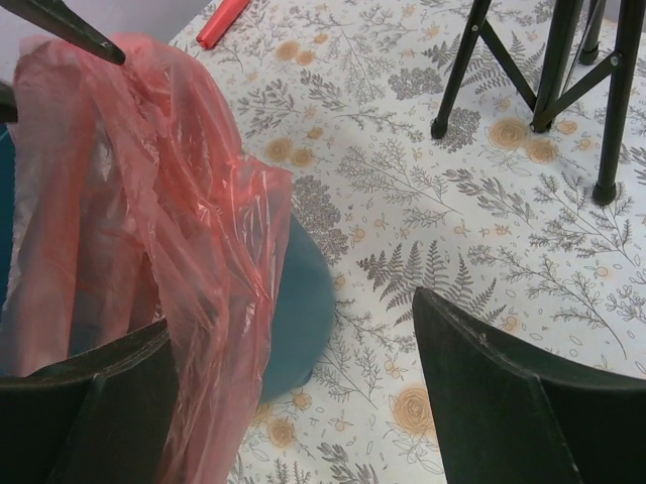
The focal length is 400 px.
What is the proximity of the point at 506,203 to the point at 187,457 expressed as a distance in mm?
400

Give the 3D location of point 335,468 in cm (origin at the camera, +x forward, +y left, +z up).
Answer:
(38.1, -1.2, -21.5)

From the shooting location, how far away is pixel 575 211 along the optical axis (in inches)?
15.38

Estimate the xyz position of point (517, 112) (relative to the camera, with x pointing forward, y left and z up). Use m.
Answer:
(0.448, -0.221, 0.153)

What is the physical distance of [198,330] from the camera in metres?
0.115

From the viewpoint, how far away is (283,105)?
1.879 feet

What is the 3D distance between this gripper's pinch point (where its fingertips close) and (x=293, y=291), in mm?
190

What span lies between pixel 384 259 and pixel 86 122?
1.066 feet

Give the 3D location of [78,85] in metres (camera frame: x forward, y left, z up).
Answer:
(0.174, 0.109, 0.072)

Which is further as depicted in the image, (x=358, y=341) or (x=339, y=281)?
(x=339, y=281)

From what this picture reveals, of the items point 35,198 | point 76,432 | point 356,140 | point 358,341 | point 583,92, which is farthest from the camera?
point 356,140

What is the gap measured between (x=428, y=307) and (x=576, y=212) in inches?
13.56

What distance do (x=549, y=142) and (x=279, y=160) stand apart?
32.4 centimetres

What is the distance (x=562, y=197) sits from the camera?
400 millimetres

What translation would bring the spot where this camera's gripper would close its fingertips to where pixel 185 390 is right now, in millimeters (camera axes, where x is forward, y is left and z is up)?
(-45, 35, -19)

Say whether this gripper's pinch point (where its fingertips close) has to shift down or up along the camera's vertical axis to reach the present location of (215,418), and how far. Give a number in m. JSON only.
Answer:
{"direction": "down", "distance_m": 0.038}

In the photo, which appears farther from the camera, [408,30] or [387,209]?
[408,30]

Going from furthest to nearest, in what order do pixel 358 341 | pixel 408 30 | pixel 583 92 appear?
pixel 408 30 > pixel 358 341 > pixel 583 92

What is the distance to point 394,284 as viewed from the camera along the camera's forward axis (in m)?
0.426

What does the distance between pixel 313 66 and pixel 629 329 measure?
1.641 feet

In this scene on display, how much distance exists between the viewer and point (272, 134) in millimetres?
560

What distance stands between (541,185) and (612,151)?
0.276 feet

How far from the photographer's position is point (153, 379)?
0.085 meters

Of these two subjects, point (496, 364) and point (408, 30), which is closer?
point (496, 364)

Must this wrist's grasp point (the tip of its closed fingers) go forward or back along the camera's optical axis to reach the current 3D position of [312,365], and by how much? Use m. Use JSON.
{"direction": "forward", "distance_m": 0.256}

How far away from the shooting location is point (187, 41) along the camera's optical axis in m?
0.708

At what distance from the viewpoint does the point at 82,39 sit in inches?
6.73
